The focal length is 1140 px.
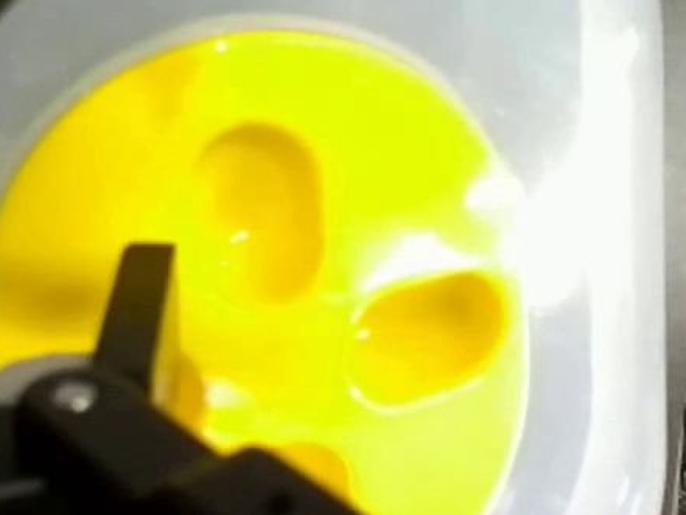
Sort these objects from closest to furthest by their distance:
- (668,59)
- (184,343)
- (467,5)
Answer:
(184,343) < (467,5) < (668,59)

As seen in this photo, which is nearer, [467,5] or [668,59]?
[467,5]

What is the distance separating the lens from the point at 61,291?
174mm

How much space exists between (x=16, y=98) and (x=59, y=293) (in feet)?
0.291

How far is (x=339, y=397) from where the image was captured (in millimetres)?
184

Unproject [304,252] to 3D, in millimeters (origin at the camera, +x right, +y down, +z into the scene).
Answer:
(-6, -1, 181)

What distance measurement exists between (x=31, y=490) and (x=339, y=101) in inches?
3.54

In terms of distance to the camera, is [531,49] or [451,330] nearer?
[451,330]

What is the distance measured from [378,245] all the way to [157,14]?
0.095 m

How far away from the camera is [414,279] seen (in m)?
0.187

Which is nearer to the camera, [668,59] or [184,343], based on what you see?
[184,343]

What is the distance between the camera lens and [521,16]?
27.3cm

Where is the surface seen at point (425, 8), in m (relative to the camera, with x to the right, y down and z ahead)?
(0.019, -0.059, 0.267)

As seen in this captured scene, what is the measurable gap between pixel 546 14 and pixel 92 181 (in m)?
0.142

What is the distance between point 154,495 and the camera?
0.094 m

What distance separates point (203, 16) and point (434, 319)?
100 millimetres

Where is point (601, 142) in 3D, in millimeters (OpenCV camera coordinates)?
(64, -29, 285)

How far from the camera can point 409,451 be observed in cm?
18.9

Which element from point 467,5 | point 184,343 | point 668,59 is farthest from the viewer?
point 668,59

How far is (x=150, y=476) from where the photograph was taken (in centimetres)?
10.0

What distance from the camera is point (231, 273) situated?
180 millimetres

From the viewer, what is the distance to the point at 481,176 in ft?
0.618
